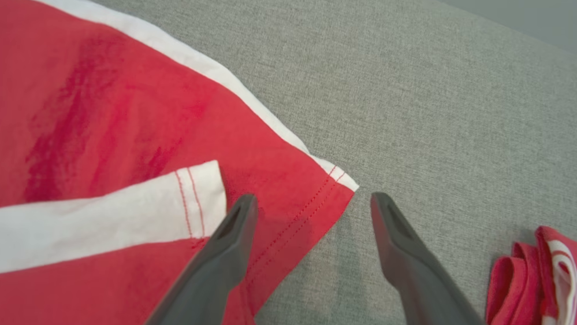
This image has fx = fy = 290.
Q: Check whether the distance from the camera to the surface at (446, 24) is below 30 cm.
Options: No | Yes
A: Yes
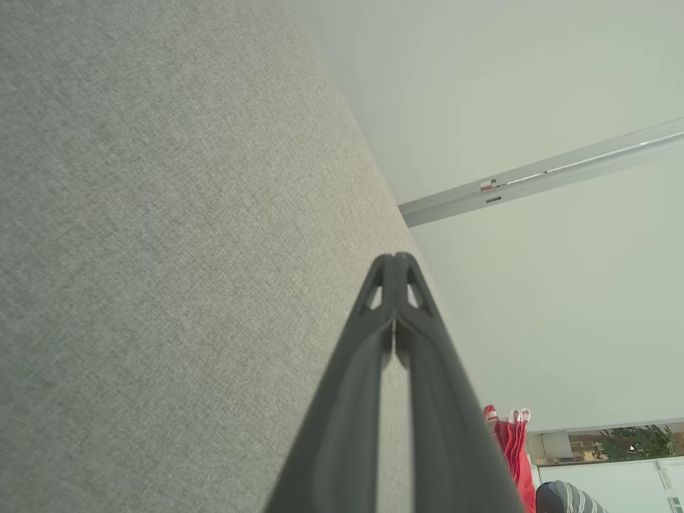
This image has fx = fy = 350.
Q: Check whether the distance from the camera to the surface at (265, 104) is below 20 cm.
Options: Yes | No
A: No
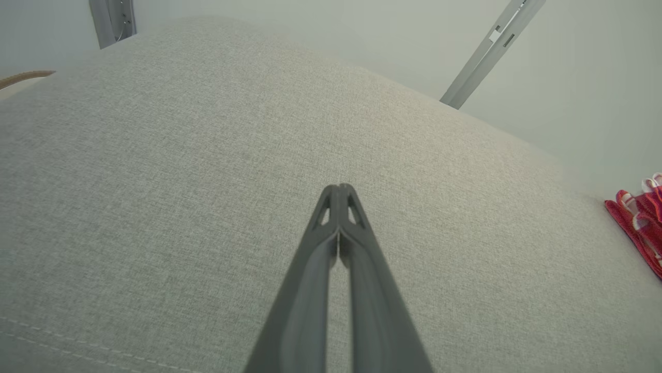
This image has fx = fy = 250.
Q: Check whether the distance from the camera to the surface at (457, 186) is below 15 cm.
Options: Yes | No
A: No
